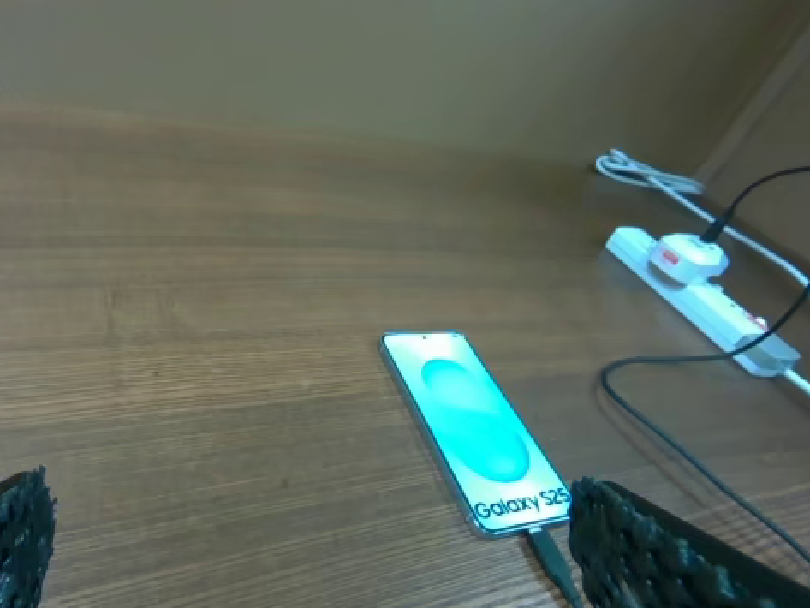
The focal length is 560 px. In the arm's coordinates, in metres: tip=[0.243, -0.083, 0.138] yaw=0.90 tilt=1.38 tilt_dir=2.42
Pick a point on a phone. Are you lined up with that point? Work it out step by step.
Phone: pixel (511, 488)
Where the gripper would land if it went straight down: below the image
Gap right in the image ≈ 0.146 m
Gap up in the image ≈ 0.127 m
Image right, in the arm's axes = (cos(yaw), sin(yaw)) = (cos(0.90), sin(0.90)) = (0.622, 0.783)
Image up, in the arm's axes = (-sin(yaw), cos(yaw)) = (-0.783, 0.622)
Move = gap right * image right + gap up * image up = 0.146 * (0.622, 0.783) + 0.127 * (-0.783, 0.622) = (-0.009, 0.193) m
New position = tip + move = (0.243, -0.083) + (-0.009, 0.193) = (0.234, 0.110) m
Length of the move = sqrt((-0.009)^2 + 0.193^2) = 0.193 m
Lined up (within 0.02 m)? 0.193 >= 0.02, so no
